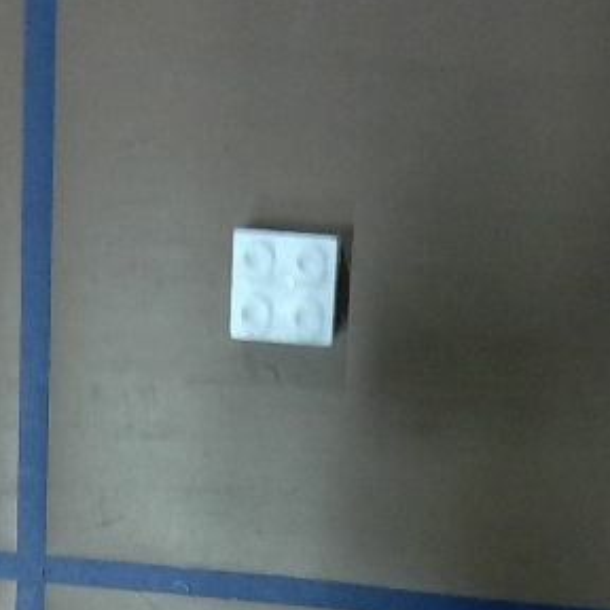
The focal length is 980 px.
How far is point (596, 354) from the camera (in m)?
0.321
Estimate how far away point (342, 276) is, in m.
0.320
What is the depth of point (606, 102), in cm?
30.6
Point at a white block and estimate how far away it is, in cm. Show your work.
Position in the image: (282, 301)
Opposite edges: (280, 341), (287, 231)
Size in pixels = sqrt((287 - 280)^2 + (341 - 231)^2) = 110 px
Physical size: about 3.3 cm
Distance = focal length * physical size / size in pixels = 980 * 3.3 / 110 = 29.4 cm
